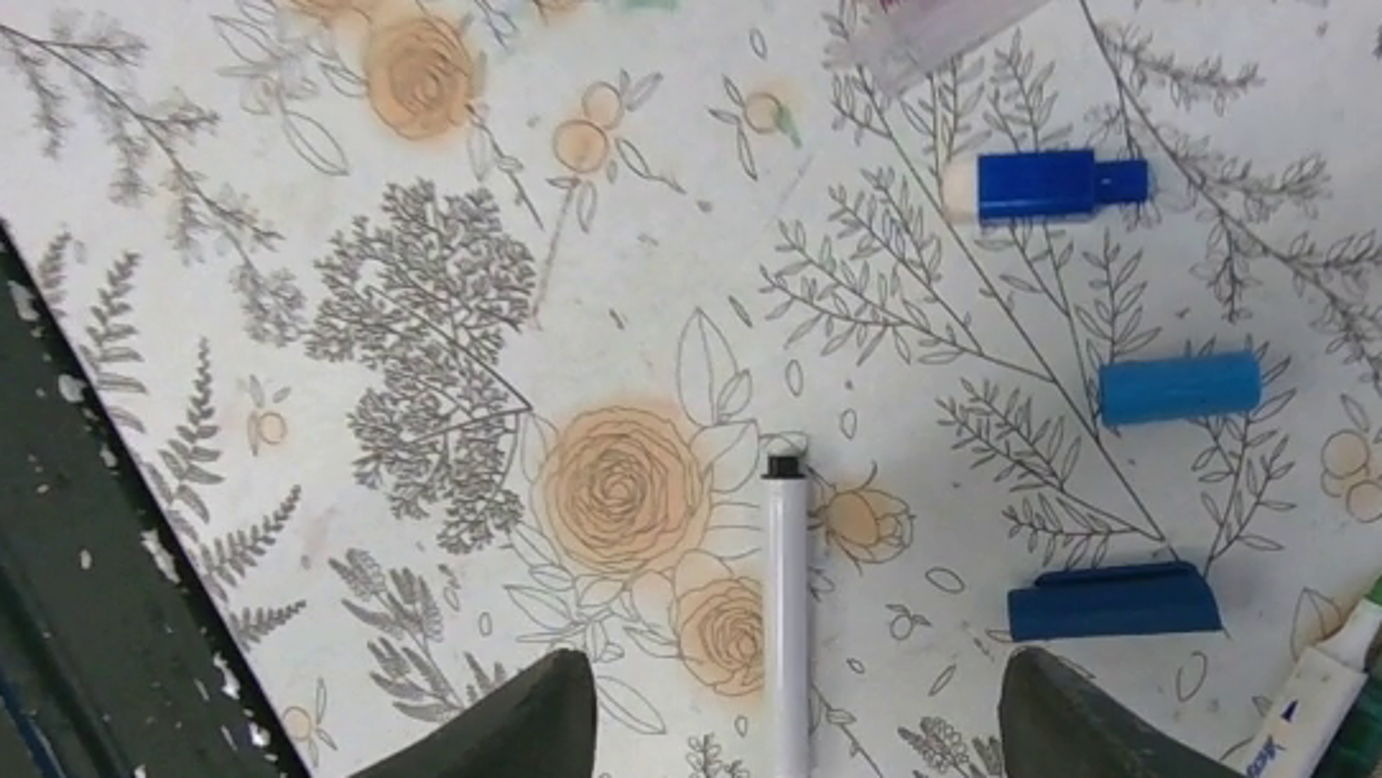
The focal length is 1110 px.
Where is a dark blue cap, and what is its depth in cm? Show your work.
Location: (1033, 182)
Endpoints: (978, 190), (1148, 176)
Size in the image = √((1148 − 978)² + (190 − 176)²) = 171 px
Real size ≈ 3.3 cm
Depth = focal length × real size ÷ size in the image = 1110 × 3.3 ÷ 171 = 21.4 cm
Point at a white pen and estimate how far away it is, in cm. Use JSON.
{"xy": [786, 595], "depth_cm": 24.2}
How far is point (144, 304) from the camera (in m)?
0.27
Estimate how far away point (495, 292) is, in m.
0.25
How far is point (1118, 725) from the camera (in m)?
0.11
